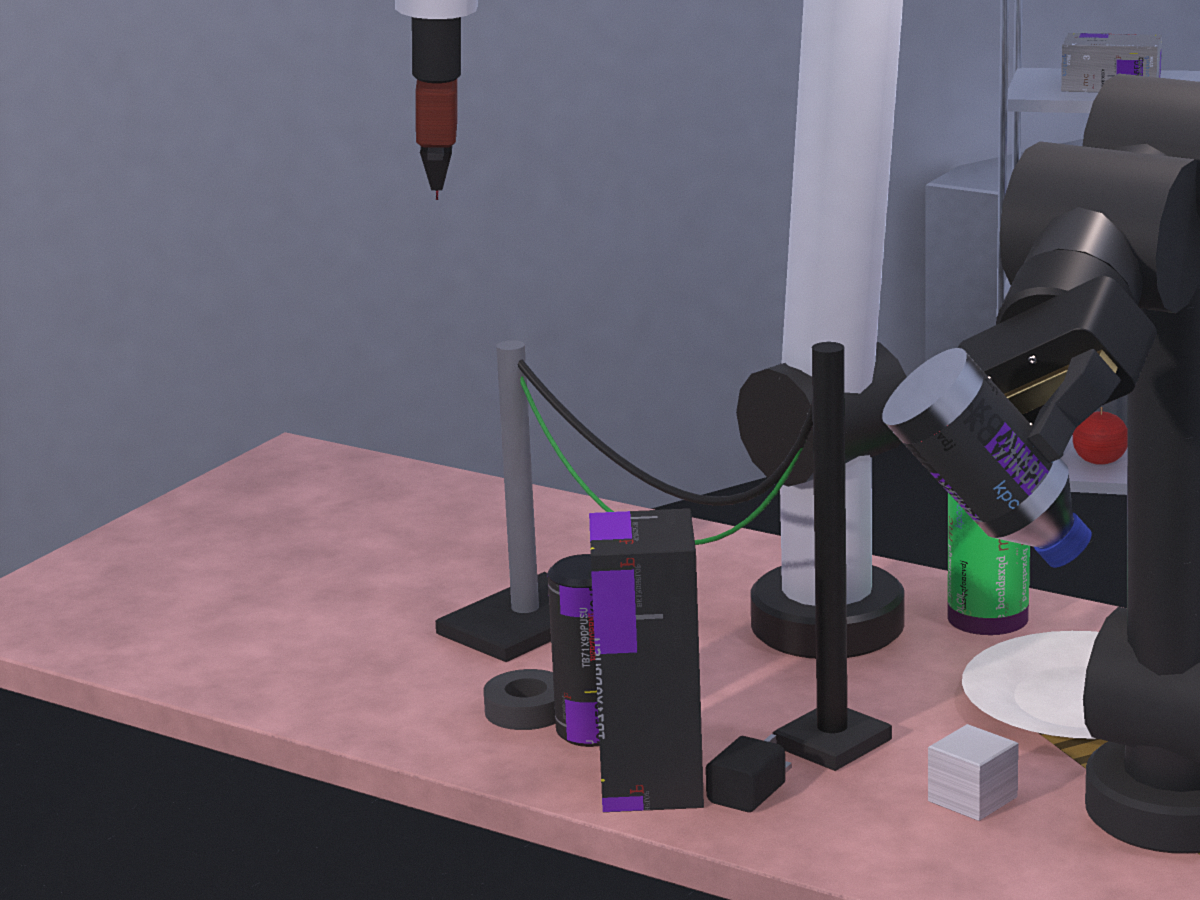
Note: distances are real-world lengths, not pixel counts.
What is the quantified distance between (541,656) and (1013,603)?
0.371 m

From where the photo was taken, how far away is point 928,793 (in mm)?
1907

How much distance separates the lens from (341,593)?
227.9 cm

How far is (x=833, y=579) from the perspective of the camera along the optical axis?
6.349 ft

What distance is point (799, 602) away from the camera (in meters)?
2.143

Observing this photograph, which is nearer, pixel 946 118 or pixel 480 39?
pixel 480 39

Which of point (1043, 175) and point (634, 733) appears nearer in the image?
point (1043, 175)

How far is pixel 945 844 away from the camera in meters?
1.855

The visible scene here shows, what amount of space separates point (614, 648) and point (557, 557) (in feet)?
1.529

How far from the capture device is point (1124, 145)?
1.663m

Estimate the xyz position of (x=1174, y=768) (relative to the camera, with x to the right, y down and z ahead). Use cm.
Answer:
(38.3, 21.2, 183.1)

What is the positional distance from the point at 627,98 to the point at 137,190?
828mm

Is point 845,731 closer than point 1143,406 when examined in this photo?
No

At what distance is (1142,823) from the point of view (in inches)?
71.92

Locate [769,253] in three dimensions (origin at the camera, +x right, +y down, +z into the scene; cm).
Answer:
(28.2, -32.7, 457.8)

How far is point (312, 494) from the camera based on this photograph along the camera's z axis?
8.152 ft

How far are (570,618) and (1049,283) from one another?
526 mm

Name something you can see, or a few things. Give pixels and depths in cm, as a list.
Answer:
- charger (746, 773): 189.5 cm
- bottle (986, 456): 148.8 cm
